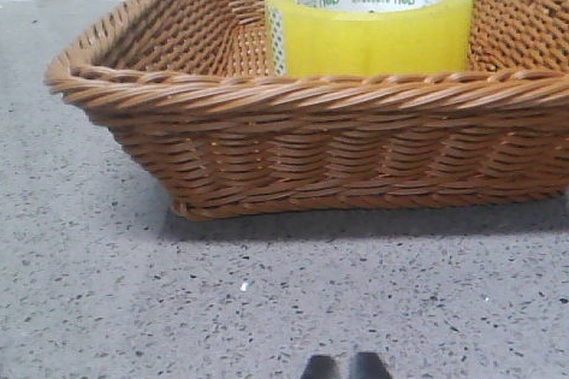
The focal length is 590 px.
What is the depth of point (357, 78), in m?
0.202
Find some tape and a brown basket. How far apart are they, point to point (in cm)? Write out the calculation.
Tape: pixel (322, 33), depth ≈ 28.0 cm
Brown basket: pixel (416, 124), depth ≈ 20.9 cm
Difference in the image plane ≈ 6.8 cm
Depth difference = 28.0 − 20.9 = 7.1 cm
Total distance = √(difference in the image plane² + depth difference²) = √(6.8² + 7.1²) = 9.8 cm
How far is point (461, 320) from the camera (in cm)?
20.2
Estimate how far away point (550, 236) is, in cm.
24.3
